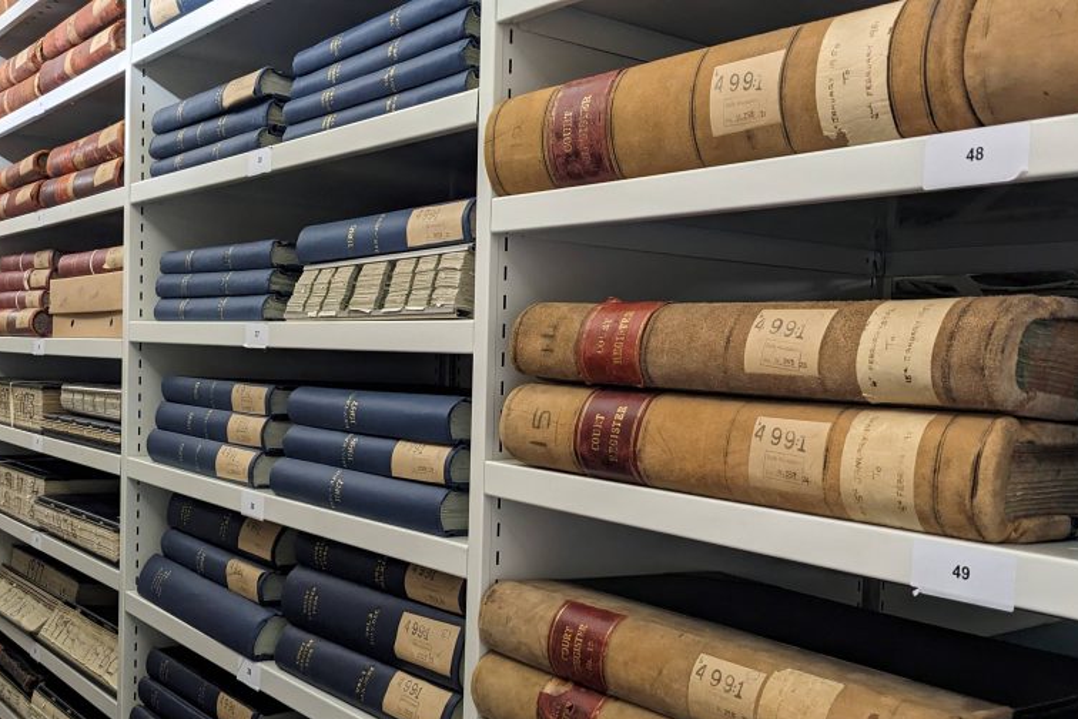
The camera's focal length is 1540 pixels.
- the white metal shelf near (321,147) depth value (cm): 257
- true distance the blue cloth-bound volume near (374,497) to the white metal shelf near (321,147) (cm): 60
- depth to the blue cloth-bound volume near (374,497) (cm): 244
